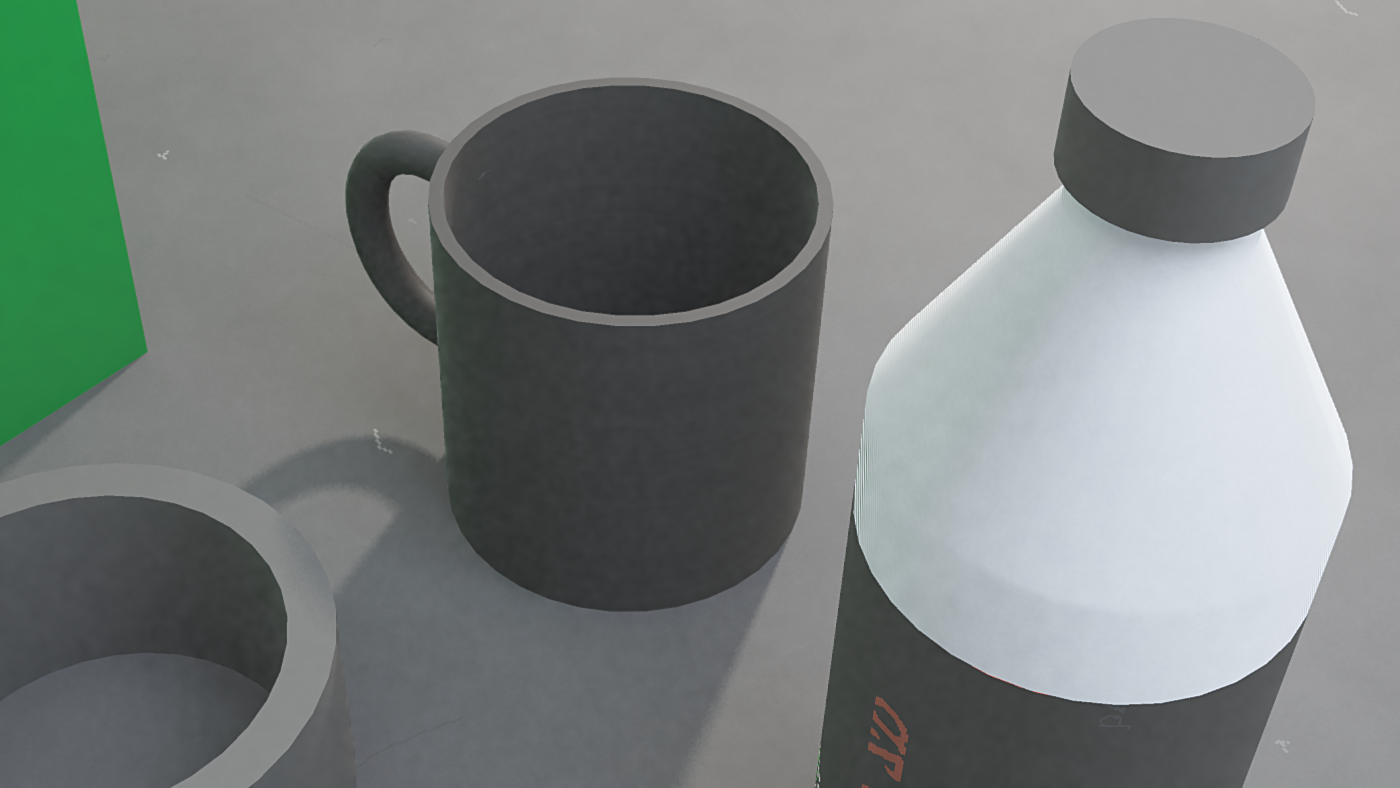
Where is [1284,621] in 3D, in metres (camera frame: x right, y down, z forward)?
(0.081, 0.031, 0.276)

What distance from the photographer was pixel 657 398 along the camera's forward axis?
1.287 feet

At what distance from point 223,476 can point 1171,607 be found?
0.263 metres

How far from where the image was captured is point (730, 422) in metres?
0.404

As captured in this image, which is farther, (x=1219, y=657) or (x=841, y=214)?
(x=841, y=214)

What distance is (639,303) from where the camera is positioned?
18.88 inches

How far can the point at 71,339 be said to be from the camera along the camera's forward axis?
1.533ft

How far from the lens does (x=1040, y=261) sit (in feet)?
0.855

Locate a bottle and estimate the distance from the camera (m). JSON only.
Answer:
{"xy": [1099, 456], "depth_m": 0.257}

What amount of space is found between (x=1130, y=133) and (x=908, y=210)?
1.002 feet

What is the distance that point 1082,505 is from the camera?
259 mm

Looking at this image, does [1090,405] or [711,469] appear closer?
[1090,405]

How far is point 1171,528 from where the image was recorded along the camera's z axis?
0.850 feet

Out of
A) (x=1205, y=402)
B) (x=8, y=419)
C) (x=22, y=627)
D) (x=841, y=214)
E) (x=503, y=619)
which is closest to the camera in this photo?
(x=1205, y=402)

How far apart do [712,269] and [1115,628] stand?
217 millimetres

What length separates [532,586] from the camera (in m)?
0.437

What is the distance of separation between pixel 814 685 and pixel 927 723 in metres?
0.131

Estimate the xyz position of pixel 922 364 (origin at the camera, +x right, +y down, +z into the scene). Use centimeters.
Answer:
(3.1, -0.4, 27.8)
